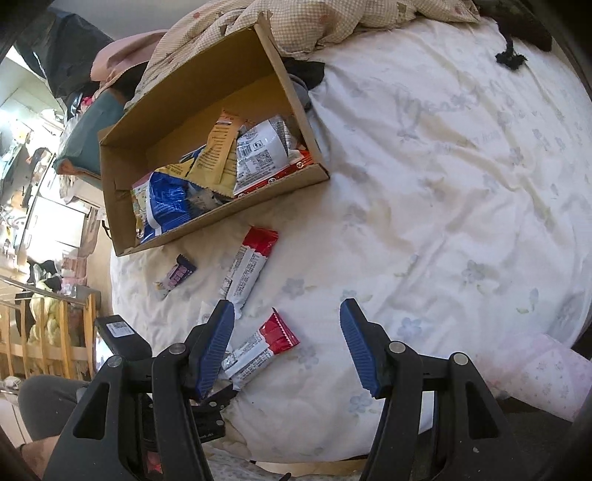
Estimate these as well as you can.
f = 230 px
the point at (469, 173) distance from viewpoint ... 16 cm
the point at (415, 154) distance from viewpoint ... 20 cm
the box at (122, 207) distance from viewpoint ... 27 cm
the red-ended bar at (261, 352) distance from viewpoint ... 21 cm
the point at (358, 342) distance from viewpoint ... 8 cm
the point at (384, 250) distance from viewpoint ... 20 cm
